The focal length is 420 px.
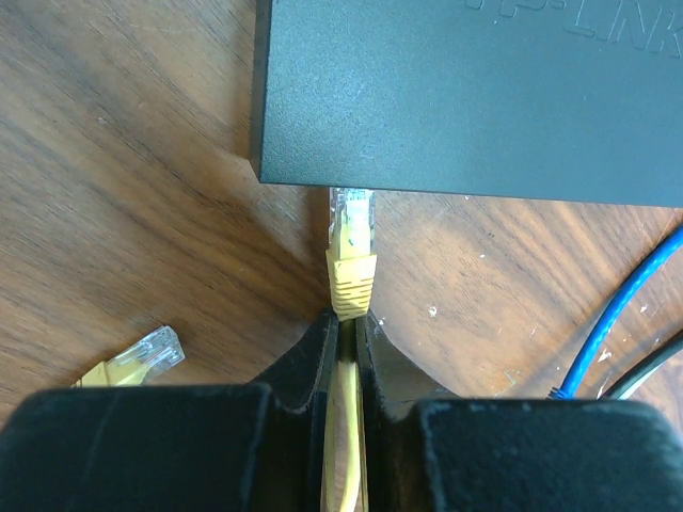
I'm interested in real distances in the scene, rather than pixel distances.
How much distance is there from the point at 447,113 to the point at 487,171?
2.1 centimetres

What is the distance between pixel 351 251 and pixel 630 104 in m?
0.092

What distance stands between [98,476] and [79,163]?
0.328 feet

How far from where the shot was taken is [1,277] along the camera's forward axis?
0.112 meters

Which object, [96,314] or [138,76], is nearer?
[138,76]

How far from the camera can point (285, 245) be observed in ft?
0.440

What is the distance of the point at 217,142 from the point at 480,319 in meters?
0.125

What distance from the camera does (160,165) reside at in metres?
0.112

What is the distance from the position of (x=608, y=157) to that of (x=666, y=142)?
2.3cm

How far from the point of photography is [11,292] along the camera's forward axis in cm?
11.5

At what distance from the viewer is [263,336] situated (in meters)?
0.147

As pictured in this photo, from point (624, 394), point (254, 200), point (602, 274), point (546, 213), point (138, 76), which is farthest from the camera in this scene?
point (624, 394)

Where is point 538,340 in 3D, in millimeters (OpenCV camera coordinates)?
(88, 37, 196)

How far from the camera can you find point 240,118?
0.113 metres

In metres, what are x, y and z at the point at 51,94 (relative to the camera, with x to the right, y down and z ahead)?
(-0.070, -0.040, 0.098)

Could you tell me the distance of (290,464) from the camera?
1.97 inches

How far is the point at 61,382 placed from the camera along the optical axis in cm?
13.1

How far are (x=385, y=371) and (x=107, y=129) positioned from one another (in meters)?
0.090

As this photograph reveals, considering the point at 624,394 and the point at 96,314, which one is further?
the point at 624,394

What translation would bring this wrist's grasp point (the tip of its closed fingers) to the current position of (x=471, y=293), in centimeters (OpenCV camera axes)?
(5.0, -0.5, 1.9)

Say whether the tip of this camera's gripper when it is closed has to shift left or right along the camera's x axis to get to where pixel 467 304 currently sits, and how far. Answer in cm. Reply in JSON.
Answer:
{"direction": "right", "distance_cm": 4.9}

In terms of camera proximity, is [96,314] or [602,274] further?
[602,274]

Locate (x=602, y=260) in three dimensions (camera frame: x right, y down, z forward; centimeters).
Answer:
(11.2, -0.1, 18.5)

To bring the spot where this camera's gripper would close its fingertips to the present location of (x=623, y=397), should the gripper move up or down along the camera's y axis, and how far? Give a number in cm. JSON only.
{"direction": "down", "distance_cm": 5.5}

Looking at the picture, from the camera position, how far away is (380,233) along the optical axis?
14.3 cm

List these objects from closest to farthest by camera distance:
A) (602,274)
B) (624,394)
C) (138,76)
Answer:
(138,76) < (602,274) < (624,394)

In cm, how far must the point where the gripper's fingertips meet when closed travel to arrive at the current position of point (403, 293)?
2.4
